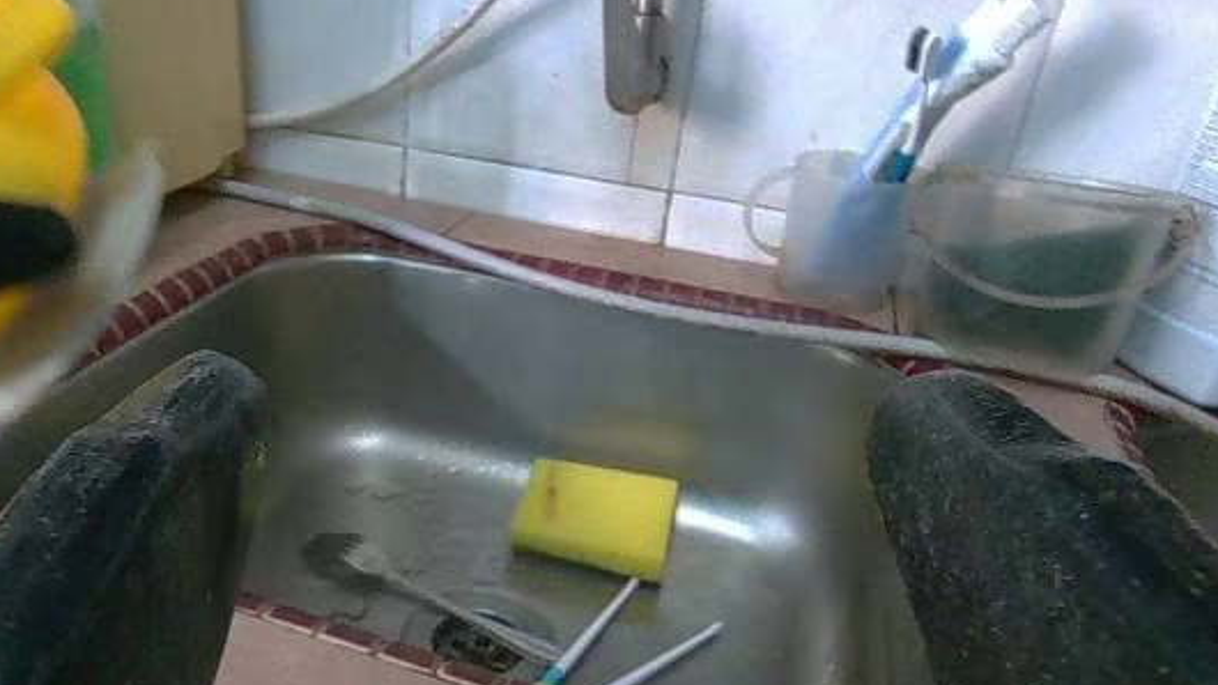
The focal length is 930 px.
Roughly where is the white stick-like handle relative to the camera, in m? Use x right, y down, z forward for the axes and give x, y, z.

[0.120, 0.155, 0.521]

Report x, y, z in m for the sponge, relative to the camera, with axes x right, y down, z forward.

[0.052, 0.097, 0.569]

